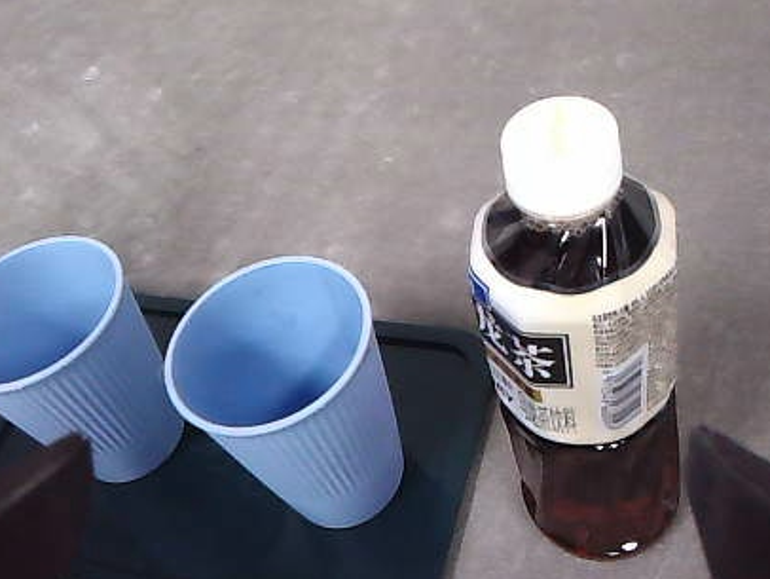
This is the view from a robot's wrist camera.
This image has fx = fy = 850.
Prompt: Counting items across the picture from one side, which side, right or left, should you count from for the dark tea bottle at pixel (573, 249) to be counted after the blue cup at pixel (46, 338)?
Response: Left.

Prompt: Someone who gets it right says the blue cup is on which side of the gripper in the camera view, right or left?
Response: Left.

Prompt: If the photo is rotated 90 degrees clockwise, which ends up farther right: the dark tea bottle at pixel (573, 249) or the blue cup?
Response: The dark tea bottle.

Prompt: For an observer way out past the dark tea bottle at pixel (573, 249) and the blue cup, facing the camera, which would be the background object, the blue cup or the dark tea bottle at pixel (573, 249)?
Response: The dark tea bottle.

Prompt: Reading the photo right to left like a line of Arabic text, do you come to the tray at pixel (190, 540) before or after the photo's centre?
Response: After.

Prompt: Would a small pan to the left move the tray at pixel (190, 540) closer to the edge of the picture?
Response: No.

